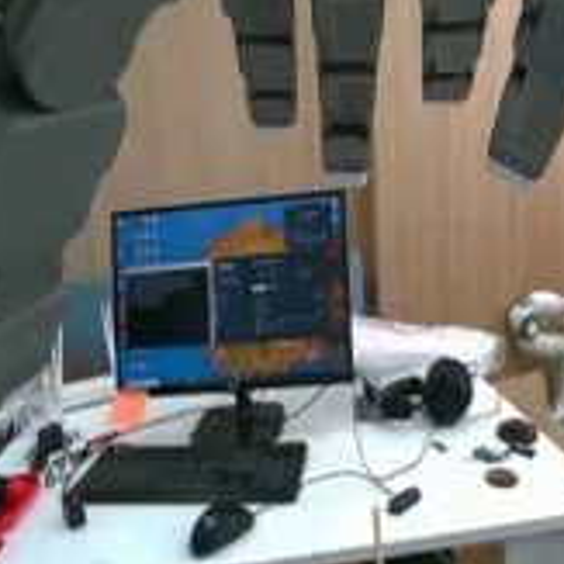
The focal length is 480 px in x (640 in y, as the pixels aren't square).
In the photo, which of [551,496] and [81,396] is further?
[81,396]

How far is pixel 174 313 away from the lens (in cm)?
109.6

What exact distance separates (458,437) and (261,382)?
42.9 centimetres

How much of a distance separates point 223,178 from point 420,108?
1.139 meters

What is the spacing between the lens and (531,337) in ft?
7.876

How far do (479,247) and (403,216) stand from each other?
46.3 cm

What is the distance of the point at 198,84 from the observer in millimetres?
2681

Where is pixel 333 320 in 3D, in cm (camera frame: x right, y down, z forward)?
(11.5, 6.3, 104.1)

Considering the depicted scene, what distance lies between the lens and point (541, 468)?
82.3 cm

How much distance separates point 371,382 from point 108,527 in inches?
23.91

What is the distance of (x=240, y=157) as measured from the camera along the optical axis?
271.0 centimetres

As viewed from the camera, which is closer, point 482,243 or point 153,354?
point 153,354

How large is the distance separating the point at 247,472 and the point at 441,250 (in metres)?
1.978

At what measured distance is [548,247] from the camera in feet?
8.580

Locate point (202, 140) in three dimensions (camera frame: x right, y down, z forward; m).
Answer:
(-0.446, -0.606, 2.705)

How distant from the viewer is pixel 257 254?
3.507 ft

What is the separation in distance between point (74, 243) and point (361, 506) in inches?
94.09

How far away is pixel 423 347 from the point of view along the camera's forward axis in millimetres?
1117

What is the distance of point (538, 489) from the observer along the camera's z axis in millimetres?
776

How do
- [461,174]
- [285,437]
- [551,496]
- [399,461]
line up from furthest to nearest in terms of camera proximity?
[461,174]
[285,437]
[399,461]
[551,496]

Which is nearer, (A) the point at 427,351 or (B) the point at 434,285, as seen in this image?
(A) the point at 427,351

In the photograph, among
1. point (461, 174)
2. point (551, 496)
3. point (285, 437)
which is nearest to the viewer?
point (551, 496)

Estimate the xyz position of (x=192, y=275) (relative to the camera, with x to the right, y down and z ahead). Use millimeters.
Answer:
(-202, -13, 1091)
